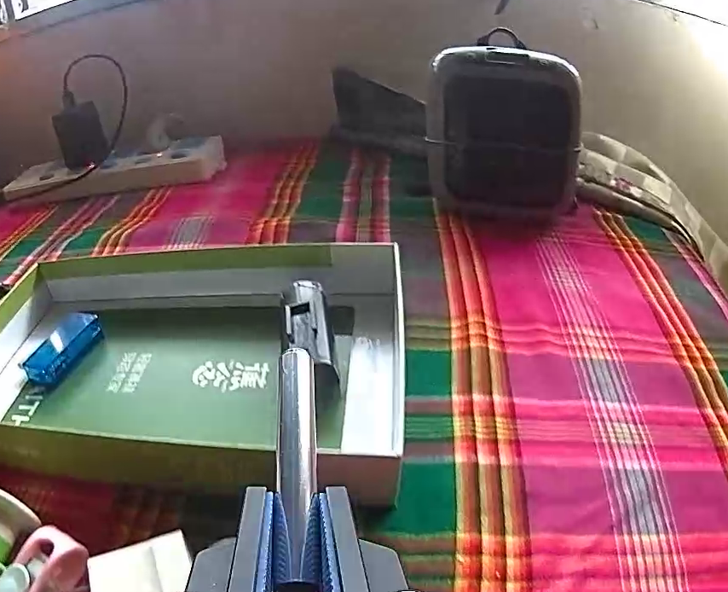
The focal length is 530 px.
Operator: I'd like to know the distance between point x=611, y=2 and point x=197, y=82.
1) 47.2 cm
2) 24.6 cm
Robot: 1)
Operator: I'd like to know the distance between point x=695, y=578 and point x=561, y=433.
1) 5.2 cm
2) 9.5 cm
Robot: 2)
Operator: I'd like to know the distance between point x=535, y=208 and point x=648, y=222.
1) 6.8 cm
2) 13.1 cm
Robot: 2)
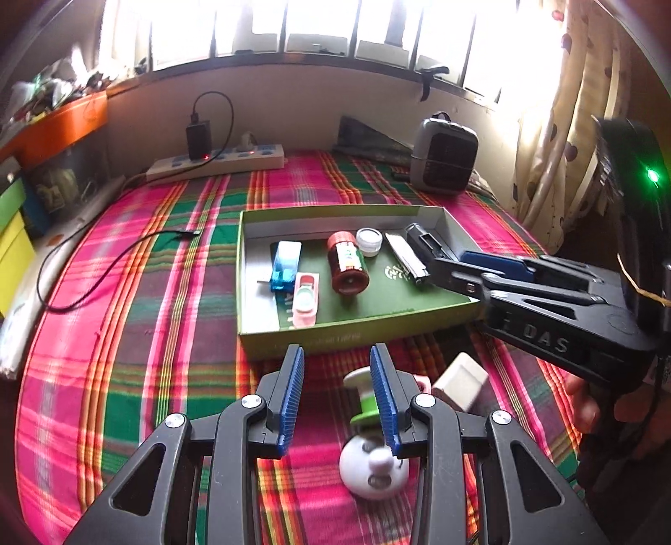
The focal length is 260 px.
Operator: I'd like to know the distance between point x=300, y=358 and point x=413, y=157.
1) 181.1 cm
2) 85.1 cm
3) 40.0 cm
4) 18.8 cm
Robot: 3)
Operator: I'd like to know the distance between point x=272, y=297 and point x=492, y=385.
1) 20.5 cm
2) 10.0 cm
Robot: 1)
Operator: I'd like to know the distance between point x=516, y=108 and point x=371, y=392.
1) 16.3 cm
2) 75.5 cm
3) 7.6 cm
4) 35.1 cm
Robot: 2)
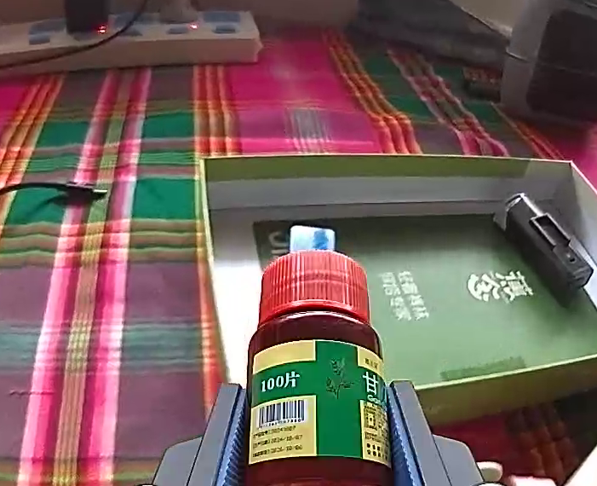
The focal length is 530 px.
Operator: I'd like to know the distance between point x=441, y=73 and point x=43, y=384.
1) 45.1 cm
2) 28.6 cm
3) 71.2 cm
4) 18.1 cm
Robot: 1)
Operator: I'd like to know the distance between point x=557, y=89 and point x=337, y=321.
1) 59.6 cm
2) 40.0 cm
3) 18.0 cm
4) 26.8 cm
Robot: 2)
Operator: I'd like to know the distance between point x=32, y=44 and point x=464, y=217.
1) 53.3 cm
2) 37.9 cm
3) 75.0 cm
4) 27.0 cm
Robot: 2)
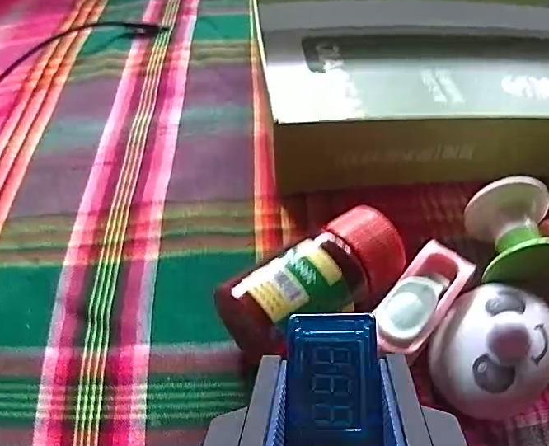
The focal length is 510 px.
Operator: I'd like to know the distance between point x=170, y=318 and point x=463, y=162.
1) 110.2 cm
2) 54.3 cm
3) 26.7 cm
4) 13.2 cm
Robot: 4)
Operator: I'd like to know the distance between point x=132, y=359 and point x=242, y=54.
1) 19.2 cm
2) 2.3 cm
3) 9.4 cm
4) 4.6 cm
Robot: 1)
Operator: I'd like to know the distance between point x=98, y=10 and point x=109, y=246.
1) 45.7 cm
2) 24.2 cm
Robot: 2)
